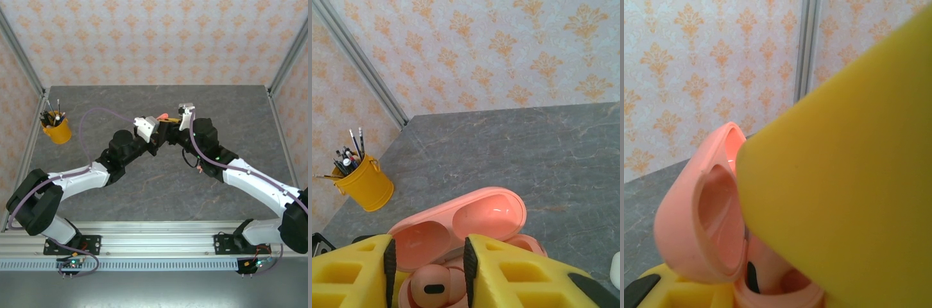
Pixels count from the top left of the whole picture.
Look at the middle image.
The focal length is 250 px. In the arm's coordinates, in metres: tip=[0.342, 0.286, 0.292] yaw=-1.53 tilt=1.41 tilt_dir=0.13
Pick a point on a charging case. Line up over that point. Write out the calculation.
Charging case: pixel (479, 221)
Spot straight below the gripper: (451, 268)
Error right in the image ≈ 0.017 m
Error up in the image ≈ 0.012 m
Image right, in the arm's axes = (cos(yaw), sin(yaw)) = (cos(-1.53), sin(-1.53)) = (0.041, -0.999)
Image up, in the arm's axes = (-sin(yaw), cos(yaw)) = (0.999, 0.041)
Move = error right × image right + error up × image up = 0.017 × (0.041, -0.999) + 0.012 × (0.999, 0.041) = (0.013, -0.016) m
Target = tip + move = (0.342, 0.286) + (0.013, -0.016) = (0.355, 0.270) m
Distance to move = √(0.013² + (-0.016)²) = 0.021 m
Lined up before moving (within 0.02 m)? 0.021 ≥ 0.02, so no
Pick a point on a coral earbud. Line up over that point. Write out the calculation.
Coral earbud: pixel (431, 289)
Spot straight below the gripper: (451, 268)
Error right in the image ≈ -0.011 m
Error up in the image ≈ -0.006 m
Image right, in the arm's axes = (cos(yaw), sin(yaw)) = (cos(-1.53), sin(-1.53)) = (0.041, -0.999)
Image up, in the arm's axes = (-sin(yaw), cos(yaw)) = (0.999, 0.041)
Move = error right × image right + error up × image up = -0.011 × (0.041, -0.999) + (-0.006) × (0.999, 0.041) = (-0.006, 0.011) m
Target = tip + move = (0.342, 0.286) + (-0.006, 0.011) = (0.336, 0.297) m
Distance to move = √((-0.006)² + 0.011²) = 0.013 m
Lined up before moving (within 0.02 m)? 0.013 < 0.02, so yes
